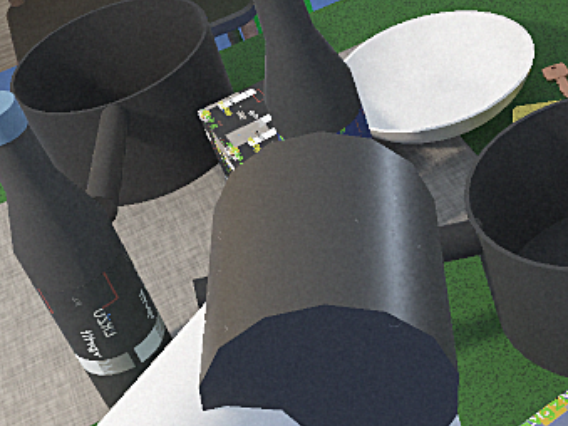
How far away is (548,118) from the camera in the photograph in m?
0.775

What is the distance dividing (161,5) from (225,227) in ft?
2.330

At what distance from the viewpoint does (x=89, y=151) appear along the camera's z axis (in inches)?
38.26

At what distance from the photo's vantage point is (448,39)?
3.327ft

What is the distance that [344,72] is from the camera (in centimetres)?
78.1

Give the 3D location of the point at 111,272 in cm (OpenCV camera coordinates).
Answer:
(-10.5, 3.7, 74.9)

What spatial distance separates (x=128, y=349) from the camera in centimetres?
77.6

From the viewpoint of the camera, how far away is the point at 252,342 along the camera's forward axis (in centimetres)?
33.7

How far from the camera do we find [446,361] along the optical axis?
0.341 meters

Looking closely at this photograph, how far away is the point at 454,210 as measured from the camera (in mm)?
871

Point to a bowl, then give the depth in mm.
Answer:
[439, 74], 1007 mm

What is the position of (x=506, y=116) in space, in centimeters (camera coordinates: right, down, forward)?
(17.5, -7.6, 94.1)
